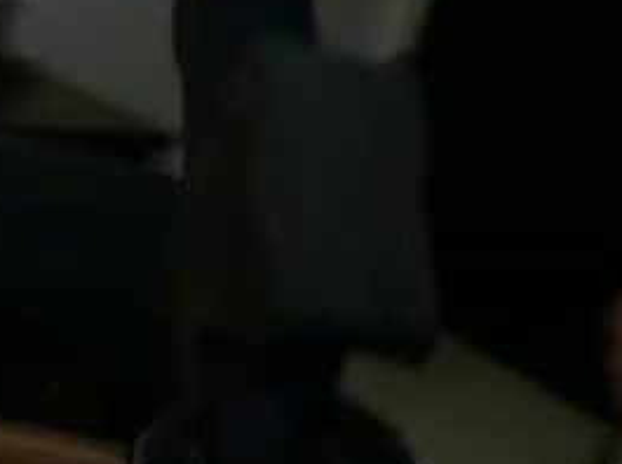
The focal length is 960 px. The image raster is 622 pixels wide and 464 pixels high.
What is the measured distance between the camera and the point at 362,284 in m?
0.090

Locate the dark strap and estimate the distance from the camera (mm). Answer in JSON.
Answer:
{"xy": [306, 179], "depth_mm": 92}

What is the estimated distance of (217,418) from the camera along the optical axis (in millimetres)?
94

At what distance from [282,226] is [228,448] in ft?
0.074

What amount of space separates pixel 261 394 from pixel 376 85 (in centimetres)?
3.4

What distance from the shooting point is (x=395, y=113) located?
10.1 cm

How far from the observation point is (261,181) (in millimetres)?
91

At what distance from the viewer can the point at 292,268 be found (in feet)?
0.289

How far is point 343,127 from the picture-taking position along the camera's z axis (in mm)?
97

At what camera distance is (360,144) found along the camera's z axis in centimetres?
9.7

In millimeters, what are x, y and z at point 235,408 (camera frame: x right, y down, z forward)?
(-7, 18, 95)

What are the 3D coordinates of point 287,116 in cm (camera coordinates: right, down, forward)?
(-0.2, -1.1, 9.4)

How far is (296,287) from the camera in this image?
8.8cm

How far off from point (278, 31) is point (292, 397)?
0.050 m
